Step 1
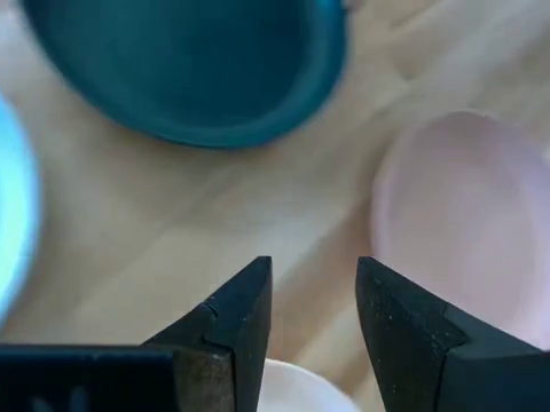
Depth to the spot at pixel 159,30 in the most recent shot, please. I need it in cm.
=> 23.6
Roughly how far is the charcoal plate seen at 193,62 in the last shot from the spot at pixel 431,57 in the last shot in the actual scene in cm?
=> 21.1
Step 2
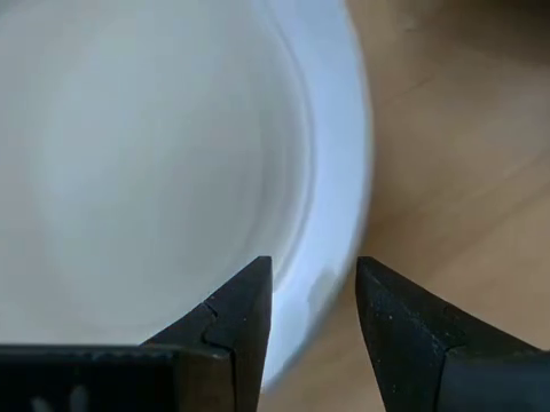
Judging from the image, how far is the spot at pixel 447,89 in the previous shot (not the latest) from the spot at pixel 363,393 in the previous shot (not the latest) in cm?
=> 25.6
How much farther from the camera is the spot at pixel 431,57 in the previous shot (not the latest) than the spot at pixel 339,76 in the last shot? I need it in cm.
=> 20.4
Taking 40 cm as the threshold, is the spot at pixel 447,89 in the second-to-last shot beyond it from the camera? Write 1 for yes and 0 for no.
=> 0
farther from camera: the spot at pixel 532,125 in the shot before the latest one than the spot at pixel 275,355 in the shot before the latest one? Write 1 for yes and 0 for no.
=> 1
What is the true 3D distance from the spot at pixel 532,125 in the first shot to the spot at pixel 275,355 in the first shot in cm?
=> 32.3
